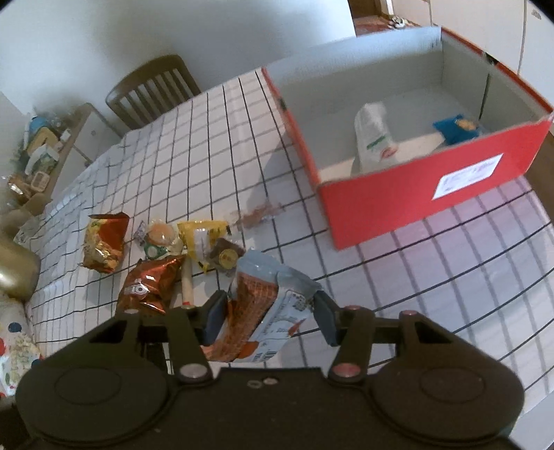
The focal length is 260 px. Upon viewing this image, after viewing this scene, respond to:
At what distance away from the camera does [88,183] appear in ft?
1.730

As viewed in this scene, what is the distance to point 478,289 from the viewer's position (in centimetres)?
18.5

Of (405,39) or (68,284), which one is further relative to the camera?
(68,284)

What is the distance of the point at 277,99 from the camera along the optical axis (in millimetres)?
240

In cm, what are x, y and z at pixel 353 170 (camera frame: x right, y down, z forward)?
(8.9, -6.4, 29.0)

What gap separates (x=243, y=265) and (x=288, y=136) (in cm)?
27.5

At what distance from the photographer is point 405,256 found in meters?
0.227

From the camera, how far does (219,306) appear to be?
0.363 ft

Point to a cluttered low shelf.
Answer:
(40, 152)

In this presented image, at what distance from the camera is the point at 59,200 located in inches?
21.95

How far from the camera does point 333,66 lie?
0.942 feet

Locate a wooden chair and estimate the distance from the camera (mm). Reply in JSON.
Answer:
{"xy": [151, 92], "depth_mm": 983}

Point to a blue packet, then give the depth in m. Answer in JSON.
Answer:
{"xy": [458, 129], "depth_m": 0.236}

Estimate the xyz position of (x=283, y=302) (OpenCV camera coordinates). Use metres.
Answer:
(0.003, 0.037, 0.121)

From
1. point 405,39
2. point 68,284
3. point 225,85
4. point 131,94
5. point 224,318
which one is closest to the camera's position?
point 224,318

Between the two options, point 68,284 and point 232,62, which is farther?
point 232,62

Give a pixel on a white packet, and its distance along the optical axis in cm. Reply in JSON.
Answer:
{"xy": [374, 138], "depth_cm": 23.7}

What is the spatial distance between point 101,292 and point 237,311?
345 mm

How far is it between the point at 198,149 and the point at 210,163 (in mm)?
53

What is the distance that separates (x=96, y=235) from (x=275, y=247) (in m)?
0.264

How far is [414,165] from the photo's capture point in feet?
0.504

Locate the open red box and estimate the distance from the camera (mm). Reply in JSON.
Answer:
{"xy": [416, 204], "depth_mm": 205}
